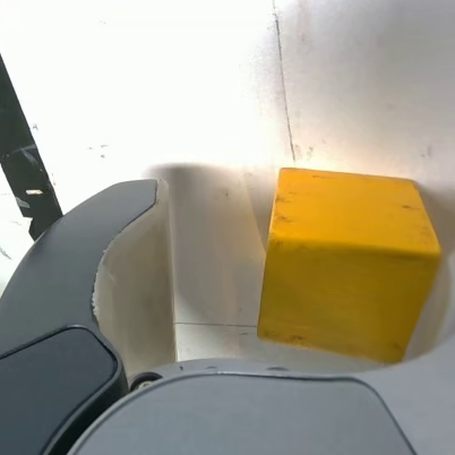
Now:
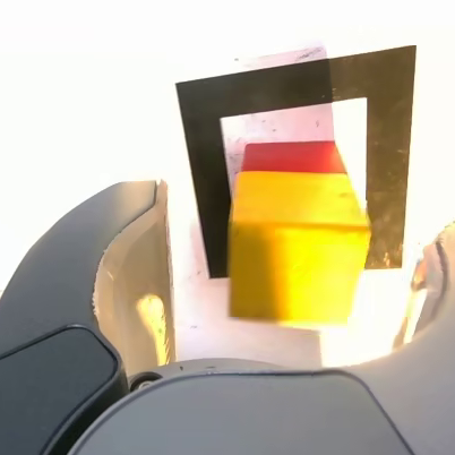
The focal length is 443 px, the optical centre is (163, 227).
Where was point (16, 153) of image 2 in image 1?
[251, 120]
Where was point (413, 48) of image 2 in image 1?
out of view
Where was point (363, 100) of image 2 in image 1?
out of view
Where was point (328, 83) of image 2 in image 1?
out of view
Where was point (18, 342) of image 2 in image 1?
on the gripper
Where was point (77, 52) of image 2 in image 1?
out of view
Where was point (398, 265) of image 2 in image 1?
out of view
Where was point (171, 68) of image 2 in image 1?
out of view
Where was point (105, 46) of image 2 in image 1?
out of view
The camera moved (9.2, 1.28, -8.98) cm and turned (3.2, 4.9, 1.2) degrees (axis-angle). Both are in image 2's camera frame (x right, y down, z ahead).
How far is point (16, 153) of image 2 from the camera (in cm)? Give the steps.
Same point in image 1: (251, 120)
Lens distortion: small
Corrected for the turn = (251, 120) rotated by (-3.2, -4.9, -1.2) degrees = (209, 146)
Parallax in x = 209 − 16 = 193 px
Pixels from centre = 209 − 163 = 46 px
Depth = (focal length × move right − pixels from centre × move ahead) ÷ parallax = (443 × 9.2 − 46 × (-8.98)) ÷ 193 = (4075.6 − (-413.08)) ÷ 193 = 4488.68 ÷ 193 = 23.3 cm
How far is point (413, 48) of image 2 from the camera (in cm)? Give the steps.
Same point in image 1: out of view, so can't triangulate
Depth ≈ 17.2 cm
